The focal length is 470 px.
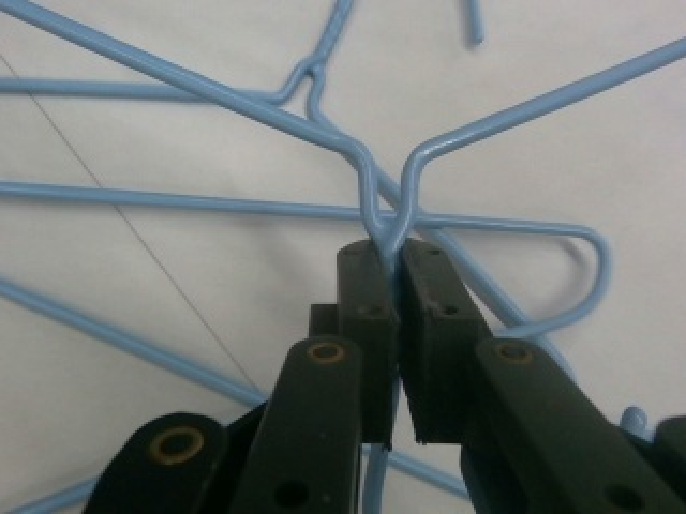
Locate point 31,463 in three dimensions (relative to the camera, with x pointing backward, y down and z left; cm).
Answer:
(-13.4, 6.0, 9.1)

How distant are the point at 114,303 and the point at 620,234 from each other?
0.591 ft

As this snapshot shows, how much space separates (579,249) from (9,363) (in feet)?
0.635

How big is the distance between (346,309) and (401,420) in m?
0.086

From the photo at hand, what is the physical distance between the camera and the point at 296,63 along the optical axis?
174mm

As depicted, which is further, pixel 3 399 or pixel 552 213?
pixel 552 213

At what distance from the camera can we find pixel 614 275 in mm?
170

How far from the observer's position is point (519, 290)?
0.164 meters

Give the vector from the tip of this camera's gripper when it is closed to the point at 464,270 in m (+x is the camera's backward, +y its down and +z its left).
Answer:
(-0.051, -0.004, -0.033)

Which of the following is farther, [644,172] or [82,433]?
[644,172]

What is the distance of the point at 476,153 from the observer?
17.4 centimetres

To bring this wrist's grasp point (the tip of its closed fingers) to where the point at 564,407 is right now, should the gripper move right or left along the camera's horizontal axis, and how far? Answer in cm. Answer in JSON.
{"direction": "right", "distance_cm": 1.9}

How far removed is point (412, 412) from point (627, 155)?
0.157m

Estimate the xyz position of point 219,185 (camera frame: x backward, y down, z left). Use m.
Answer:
(-0.160, -0.025, 0.042)

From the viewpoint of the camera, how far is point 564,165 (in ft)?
0.583

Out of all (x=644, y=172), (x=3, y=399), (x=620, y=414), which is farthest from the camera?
(x=644, y=172)

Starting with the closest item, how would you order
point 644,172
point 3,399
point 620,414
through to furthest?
point 3,399 < point 620,414 < point 644,172

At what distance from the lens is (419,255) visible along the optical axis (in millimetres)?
94

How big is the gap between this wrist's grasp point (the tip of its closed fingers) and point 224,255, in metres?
0.065

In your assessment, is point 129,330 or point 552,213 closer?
point 129,330

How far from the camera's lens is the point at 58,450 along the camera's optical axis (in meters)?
0.136

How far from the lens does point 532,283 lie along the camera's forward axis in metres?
0.165

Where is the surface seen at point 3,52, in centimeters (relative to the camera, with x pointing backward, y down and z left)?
(-16.1, -7.1, 11.8)

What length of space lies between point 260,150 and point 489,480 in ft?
0.428

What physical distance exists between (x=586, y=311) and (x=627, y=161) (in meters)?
0.065

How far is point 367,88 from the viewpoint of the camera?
6.88 inches

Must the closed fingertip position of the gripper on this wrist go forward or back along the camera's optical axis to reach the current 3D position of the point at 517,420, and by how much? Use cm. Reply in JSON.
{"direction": "back", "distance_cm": 5.6}
